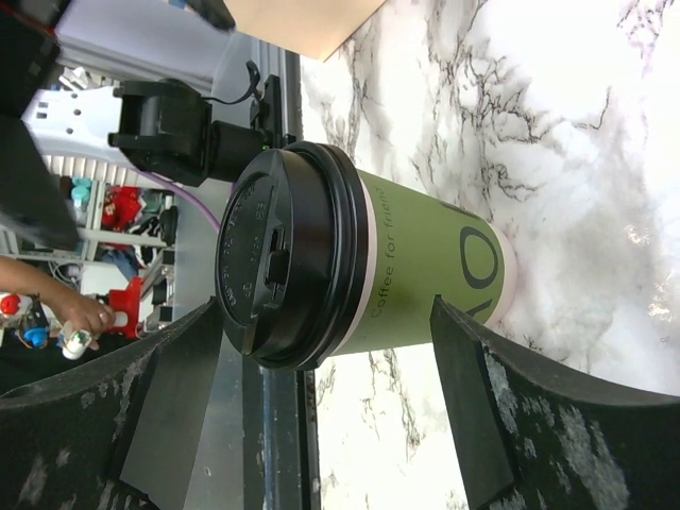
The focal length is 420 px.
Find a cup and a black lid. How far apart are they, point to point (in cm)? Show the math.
Cup: at (336, 257), depth ≈ 12.6 cm
Black lid: at (293, 233), depth ≈ 12.1 cm
Offset in the image plane ≈ 1.4 cm
Depth offset = 12.6 - 12.1 = 0.5 cm
Straight-line distance = √(offset in the image plane² + depth offset²) = √(1.4² + 0.5²) = 1.5 cm
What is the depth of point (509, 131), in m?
0.21
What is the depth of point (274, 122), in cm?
46.0
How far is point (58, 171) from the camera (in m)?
0.73
